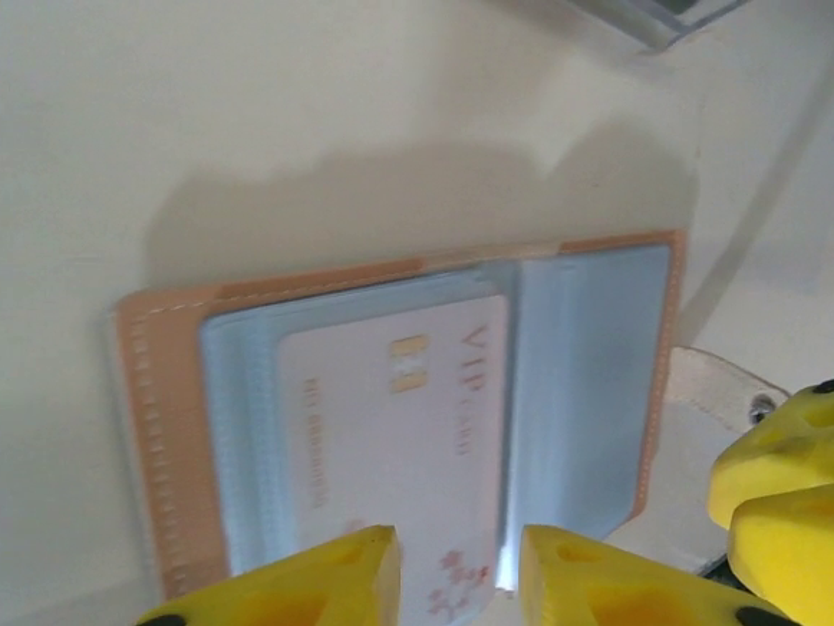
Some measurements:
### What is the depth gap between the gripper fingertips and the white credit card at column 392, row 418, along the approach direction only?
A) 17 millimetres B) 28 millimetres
B

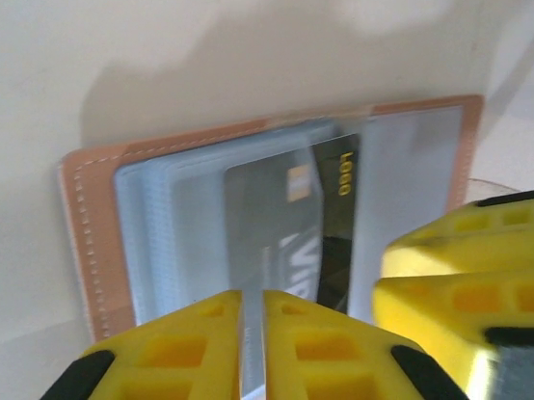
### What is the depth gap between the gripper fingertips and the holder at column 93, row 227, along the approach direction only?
9 millimetres.

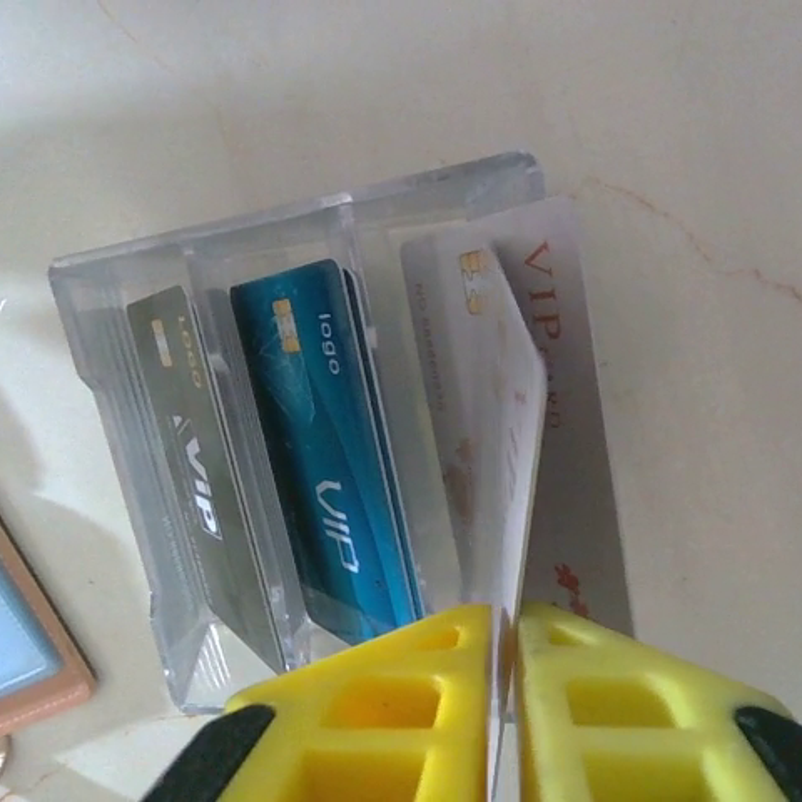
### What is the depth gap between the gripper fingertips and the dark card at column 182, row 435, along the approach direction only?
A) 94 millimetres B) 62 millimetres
B

